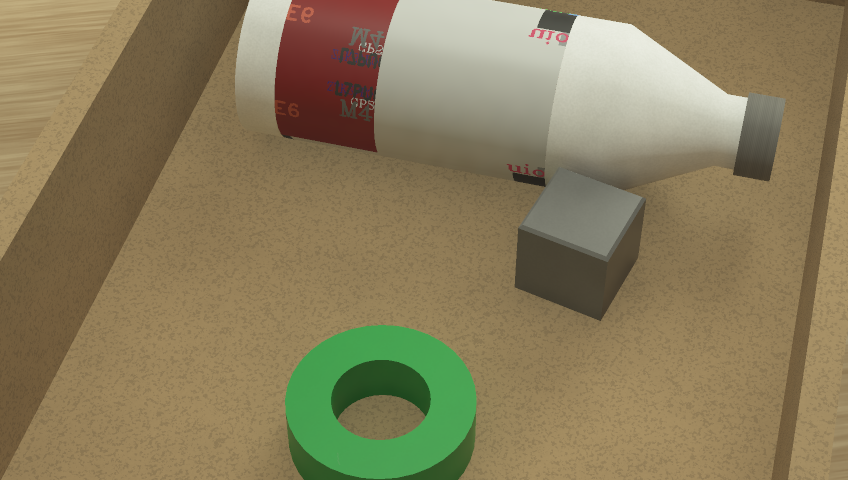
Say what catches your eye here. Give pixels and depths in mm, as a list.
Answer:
- block (579, 243): 569 mm
- bottle (493, 91): 591 mm

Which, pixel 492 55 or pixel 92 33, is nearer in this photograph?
pixel 492 55

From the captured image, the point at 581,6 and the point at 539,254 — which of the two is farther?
the point at 581,6

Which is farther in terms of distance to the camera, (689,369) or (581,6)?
(581,6)

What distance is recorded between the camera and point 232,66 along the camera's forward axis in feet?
2.225

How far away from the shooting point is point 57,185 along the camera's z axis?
544 mm

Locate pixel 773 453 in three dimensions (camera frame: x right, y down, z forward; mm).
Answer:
(114, 69, 552)

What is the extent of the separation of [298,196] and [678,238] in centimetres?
14.0

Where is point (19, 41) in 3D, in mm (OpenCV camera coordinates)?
(-165, -81, 693)

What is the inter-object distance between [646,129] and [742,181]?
0.065 m

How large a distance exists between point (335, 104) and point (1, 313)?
148 mm

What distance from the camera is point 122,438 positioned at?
21.89 inches

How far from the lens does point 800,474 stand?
1.509ft

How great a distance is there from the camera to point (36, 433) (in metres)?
0.557

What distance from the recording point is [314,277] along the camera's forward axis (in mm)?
603

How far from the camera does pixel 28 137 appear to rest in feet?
2.149

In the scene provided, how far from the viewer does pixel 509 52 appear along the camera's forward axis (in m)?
0.592

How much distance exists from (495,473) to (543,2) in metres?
0.236
